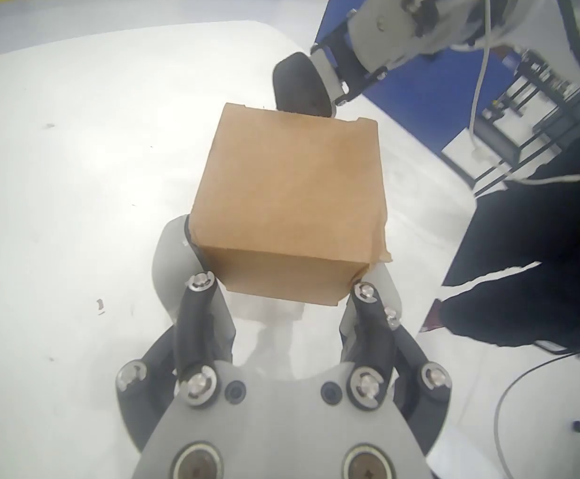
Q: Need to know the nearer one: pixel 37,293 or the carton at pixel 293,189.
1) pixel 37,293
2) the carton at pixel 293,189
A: 2)
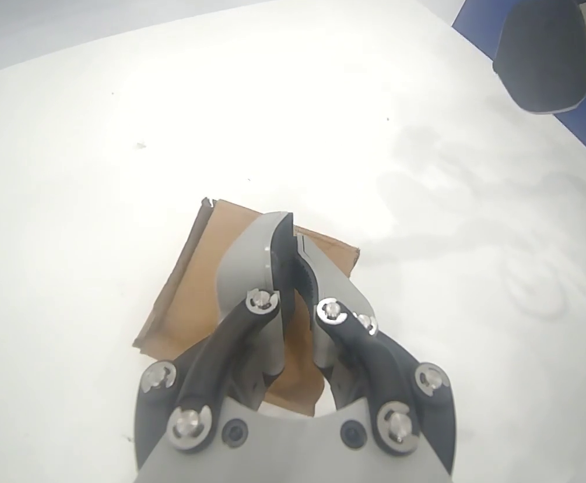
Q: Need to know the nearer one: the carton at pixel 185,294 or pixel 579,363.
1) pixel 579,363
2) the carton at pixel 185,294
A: 2)
